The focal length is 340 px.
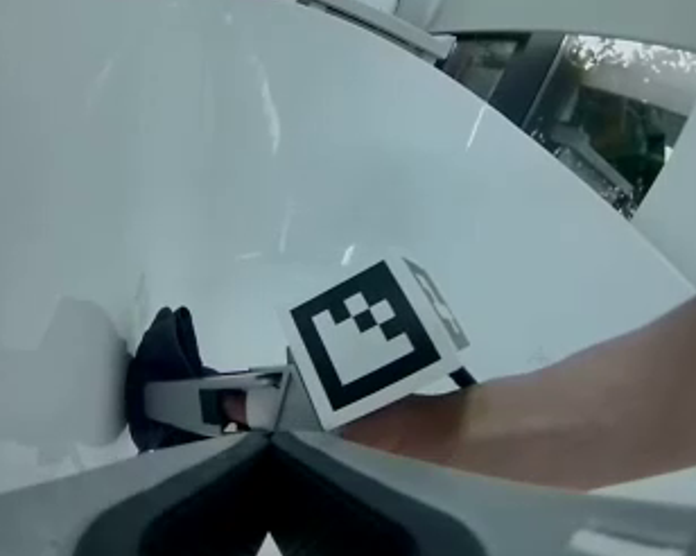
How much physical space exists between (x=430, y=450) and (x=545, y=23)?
1237 mm

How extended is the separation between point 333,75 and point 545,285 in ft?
1.982

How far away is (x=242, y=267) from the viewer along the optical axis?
2.190 ft

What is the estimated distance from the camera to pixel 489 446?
159 millimetres

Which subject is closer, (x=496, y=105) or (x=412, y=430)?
(x=412, y=430)

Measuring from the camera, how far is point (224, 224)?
0.631 metres

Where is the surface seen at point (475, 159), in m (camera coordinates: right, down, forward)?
(0.270, -0.242, 0.688)

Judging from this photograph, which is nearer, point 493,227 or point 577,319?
point 577,319

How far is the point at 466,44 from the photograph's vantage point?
1549 mm

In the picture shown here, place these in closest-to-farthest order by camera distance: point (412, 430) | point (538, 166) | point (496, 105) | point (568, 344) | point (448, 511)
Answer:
point (448, 511), point (412, 430), point (568, 344), point (538, 166), point (496, 105)

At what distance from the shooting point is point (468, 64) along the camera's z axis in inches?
61.54

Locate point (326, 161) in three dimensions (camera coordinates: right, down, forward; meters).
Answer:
(-0.042, -0.257, 0.731)

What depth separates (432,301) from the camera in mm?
158

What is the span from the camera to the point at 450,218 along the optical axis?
2.260 feet

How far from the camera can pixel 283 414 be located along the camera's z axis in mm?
166

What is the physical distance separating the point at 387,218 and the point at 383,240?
0.167 ft

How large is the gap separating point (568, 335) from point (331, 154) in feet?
1.852

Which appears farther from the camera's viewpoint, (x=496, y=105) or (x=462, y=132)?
(x=496, y=105)

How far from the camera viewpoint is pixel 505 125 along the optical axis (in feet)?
2.237

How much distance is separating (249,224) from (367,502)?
2.168 ft

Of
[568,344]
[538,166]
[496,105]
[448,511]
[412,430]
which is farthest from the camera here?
[496,105]

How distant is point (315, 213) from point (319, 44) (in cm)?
39.5

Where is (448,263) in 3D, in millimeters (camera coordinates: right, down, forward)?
(196, -28, 669)
